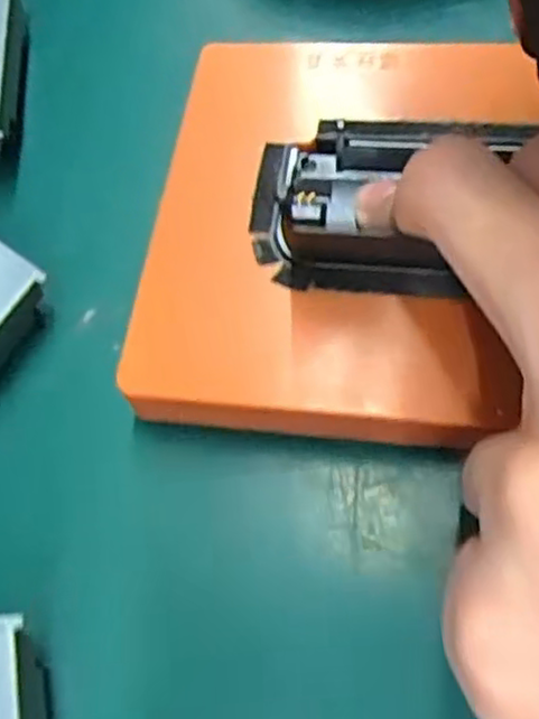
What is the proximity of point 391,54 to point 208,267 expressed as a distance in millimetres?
82

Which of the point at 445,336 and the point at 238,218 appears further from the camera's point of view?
the point at 238,218

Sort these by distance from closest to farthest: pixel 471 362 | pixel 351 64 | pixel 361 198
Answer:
pixel 471 362 → pixel 361 198 → pixel 351 64

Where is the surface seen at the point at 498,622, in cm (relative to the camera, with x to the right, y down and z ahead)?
(3.0, 3.4, 10.7)

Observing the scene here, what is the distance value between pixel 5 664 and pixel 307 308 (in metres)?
0.094

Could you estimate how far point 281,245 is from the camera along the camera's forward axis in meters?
0.184

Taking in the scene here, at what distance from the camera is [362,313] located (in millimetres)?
174

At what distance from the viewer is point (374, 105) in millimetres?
199

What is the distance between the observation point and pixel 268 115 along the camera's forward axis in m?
0.203

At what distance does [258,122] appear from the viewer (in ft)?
0.662

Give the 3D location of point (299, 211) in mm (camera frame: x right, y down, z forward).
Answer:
(7, -37, 187)

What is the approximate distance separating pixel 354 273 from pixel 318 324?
0.015 metres

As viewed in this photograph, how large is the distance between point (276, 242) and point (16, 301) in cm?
6.5

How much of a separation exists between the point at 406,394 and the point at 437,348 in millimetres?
13

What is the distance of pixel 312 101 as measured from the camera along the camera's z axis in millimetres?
203

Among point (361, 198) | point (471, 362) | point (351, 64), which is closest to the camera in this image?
point (471, 362)

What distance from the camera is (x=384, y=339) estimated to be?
0.559 feet

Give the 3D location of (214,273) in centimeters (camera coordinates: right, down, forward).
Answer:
(-1.3, -2.1, 18.4)

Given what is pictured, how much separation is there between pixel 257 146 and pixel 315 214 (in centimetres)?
2.8

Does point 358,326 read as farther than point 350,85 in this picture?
No

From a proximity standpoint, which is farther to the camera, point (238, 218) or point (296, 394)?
point (238, 218)

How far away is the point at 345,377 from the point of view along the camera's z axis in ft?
0.548

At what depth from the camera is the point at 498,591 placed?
10.7cm
